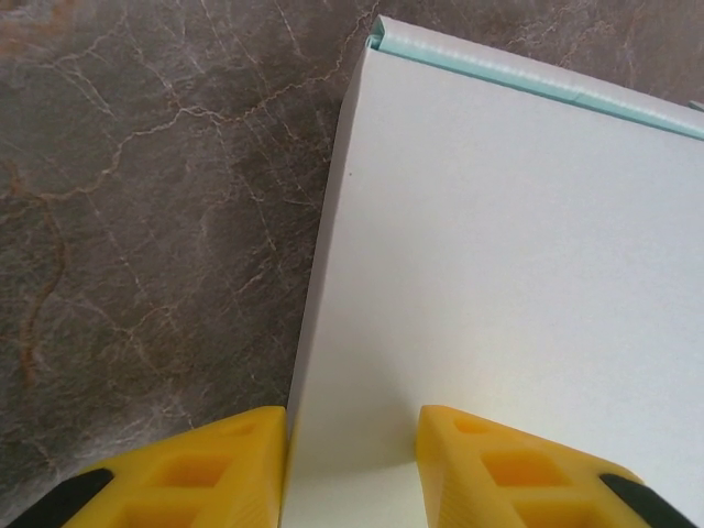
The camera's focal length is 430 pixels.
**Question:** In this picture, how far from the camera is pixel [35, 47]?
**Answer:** 0.088 m

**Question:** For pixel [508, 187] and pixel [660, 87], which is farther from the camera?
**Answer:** pixel [660, 87]

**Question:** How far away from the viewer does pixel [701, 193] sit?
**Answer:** 0.121 m

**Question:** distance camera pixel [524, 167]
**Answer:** 0.108 m

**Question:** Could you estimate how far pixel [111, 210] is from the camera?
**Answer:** 0.098 m

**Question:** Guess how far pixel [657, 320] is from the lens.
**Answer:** 0.113 m

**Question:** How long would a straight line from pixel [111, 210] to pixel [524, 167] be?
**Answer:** 0.099 m

